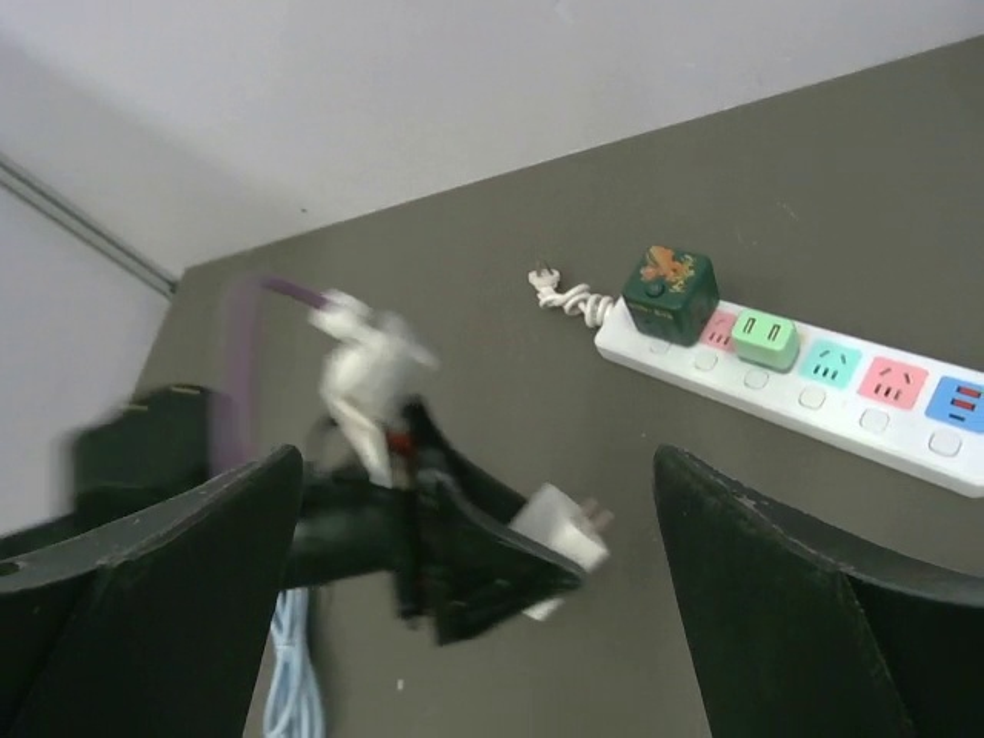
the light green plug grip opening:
50 mm
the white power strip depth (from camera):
447 mm
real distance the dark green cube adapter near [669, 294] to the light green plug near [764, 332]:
75 mm
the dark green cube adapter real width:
76 mm
